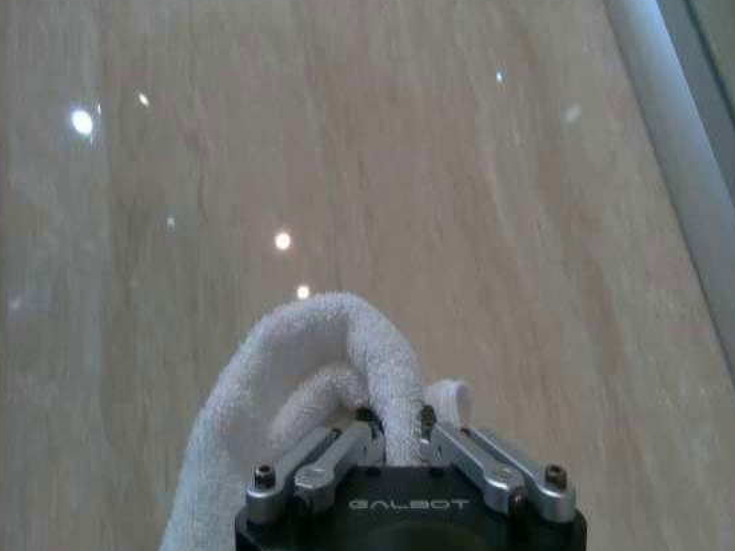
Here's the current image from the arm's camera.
**Who is nearer to the camera, the surface at 310,535 or the surface at 524,159?**
Of the surface at 310,535 and the surface at 524,159, the lower depth value goes to the surface at 310,535.

**Depth to the surface at 287,38, please. A rough figure will do.**
From the lens, the surface at 287,38 is about 14 inches away.

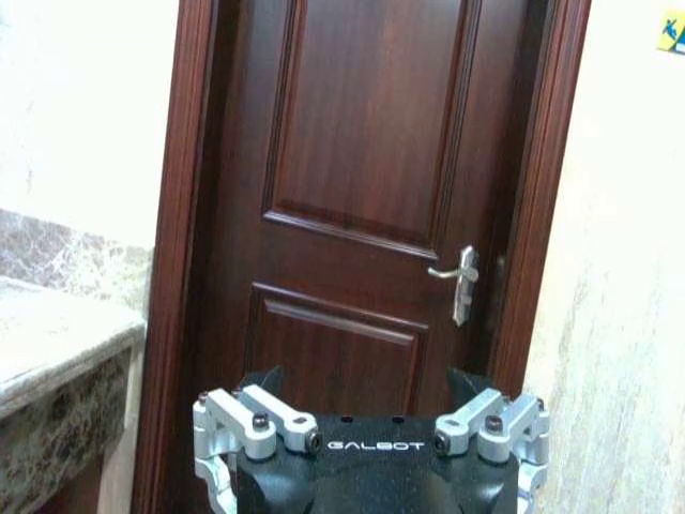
**Depth to the surface at 335,443, please. A rough figure will do.**
From the lens, the surface at 335,443 is about 5 inches away.

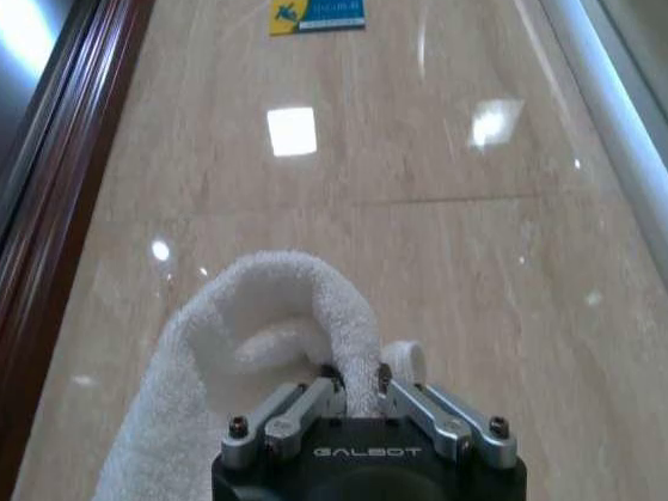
**Depth to the surface at 626,157, please. A rough figure will do.**
From the lens, the surface at 626,157 is about 14 inches away.

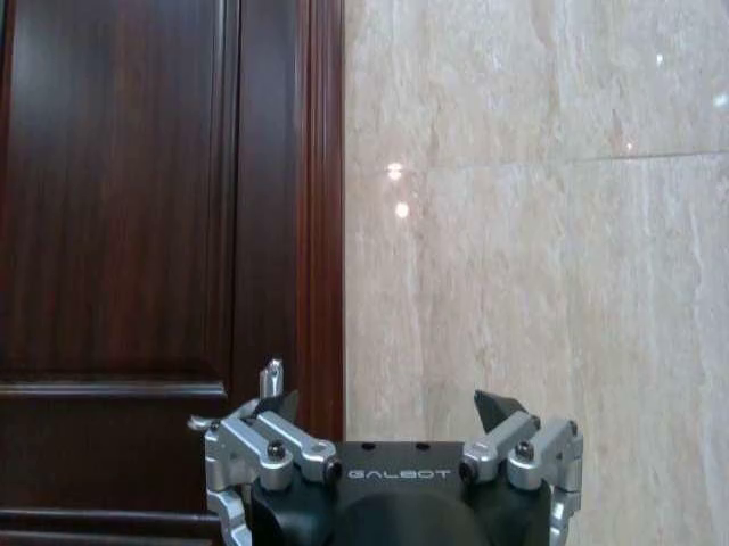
**Depth to the surface at 310,414, please. A rough figure will do.**
From the lens, the surface at 310,414 is about 16 inches away.

